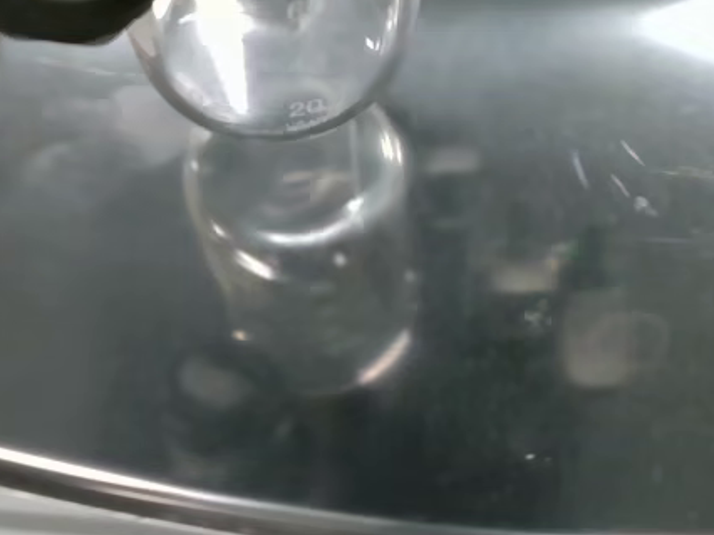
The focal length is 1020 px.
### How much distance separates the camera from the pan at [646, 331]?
It's about 18.7 centimetres away.

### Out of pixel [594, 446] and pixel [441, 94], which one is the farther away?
My answer is pixel [441, 94].

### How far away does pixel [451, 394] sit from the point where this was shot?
Looks like 18.3 centimetres.

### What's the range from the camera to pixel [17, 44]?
I'd say 21.4 centimetres.

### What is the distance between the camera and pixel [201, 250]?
About 19.5 centimetres from the camera.

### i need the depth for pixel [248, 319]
It's 18.9 centimetres away.

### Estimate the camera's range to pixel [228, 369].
About 18.5 centimetres from the camera.

